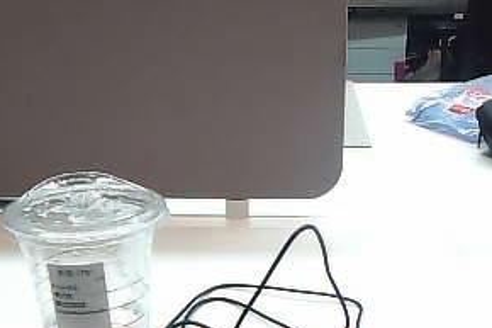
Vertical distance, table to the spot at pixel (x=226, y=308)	0.000 meters.
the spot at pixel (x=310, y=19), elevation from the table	0.188 meters.
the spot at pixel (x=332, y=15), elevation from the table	0.192 meters.
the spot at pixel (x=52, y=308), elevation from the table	0.052 meters.
